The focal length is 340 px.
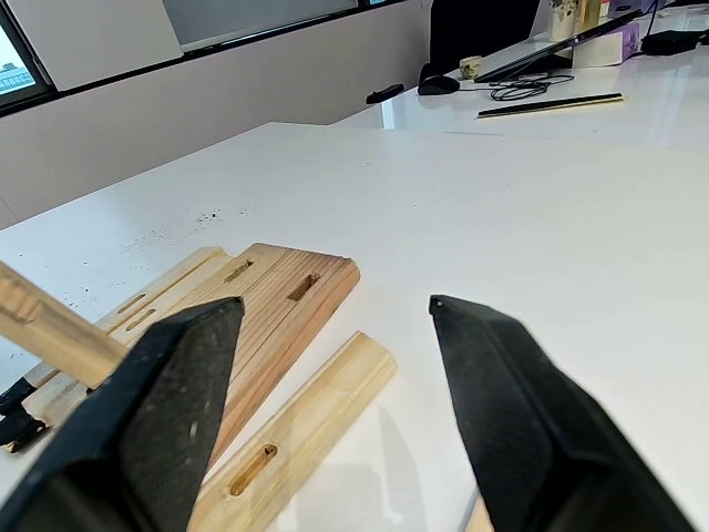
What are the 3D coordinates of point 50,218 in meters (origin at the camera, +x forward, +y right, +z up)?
(0.685, -0.612, 0.135)

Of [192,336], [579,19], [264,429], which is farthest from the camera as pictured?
[579,19]

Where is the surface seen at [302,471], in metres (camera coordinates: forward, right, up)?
(0.177, -0.024, -0.098)

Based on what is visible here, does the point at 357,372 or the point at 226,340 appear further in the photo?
the point at 357,372

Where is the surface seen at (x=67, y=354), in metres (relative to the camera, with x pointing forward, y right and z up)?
(0.193, -0.163, -0.040)

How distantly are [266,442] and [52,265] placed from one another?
1.700ft

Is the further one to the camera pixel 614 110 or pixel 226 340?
pixel 614 110

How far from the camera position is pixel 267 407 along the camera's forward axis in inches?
8.56

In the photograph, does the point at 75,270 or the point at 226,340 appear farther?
the point at 75,270

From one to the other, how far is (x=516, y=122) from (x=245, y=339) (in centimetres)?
54.8

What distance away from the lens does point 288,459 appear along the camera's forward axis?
0.567ft

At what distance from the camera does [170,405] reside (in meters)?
0.063

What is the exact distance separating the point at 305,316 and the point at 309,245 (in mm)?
150

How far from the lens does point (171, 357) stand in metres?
0.064

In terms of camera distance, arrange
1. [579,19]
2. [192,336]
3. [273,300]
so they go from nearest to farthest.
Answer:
[192,336]
[273,300]
[579,19]

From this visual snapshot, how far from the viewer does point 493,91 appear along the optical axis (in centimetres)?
71.0

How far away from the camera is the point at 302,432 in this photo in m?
0.183

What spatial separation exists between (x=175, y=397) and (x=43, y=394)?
0.281m

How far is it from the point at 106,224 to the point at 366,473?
24.71 inches

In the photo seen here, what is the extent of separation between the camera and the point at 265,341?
0.761 feet

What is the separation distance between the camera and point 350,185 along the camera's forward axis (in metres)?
0.483

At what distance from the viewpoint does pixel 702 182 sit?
31.5cm
